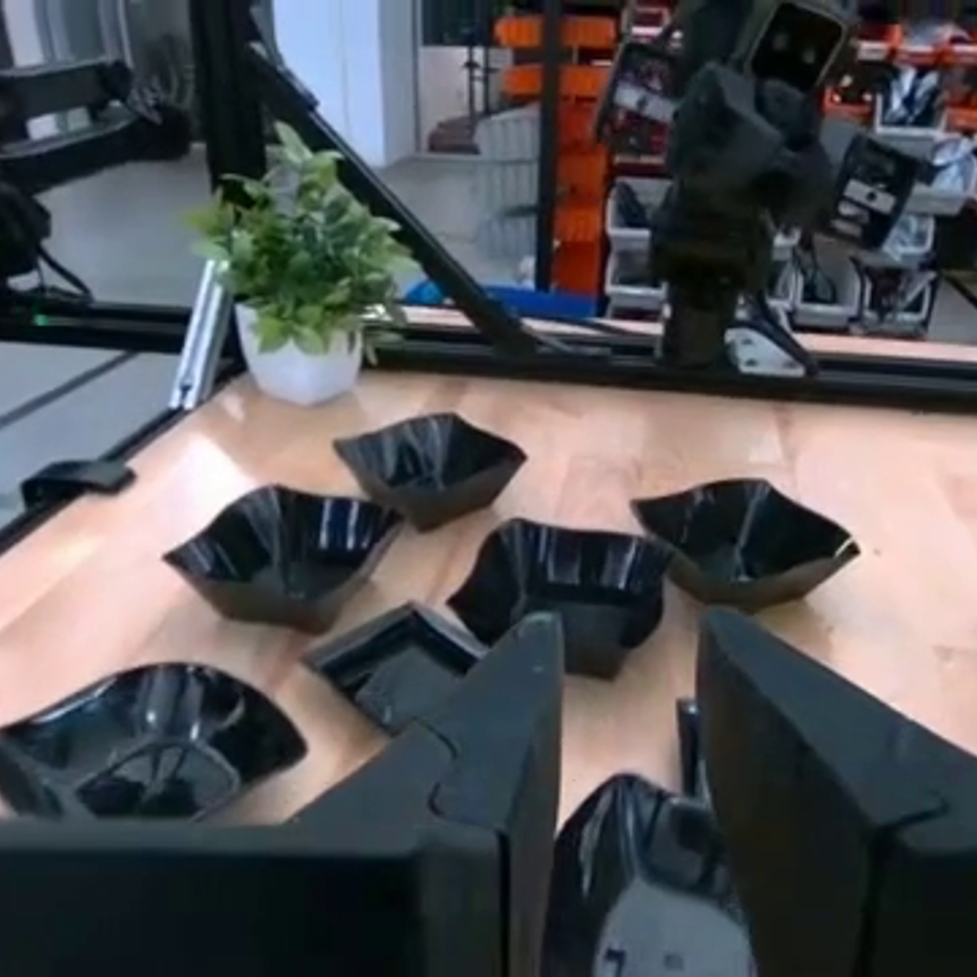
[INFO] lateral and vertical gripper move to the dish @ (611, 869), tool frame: right by 1.2 cm and down by 14.6 cm
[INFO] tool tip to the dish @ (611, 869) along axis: 11.4 cm
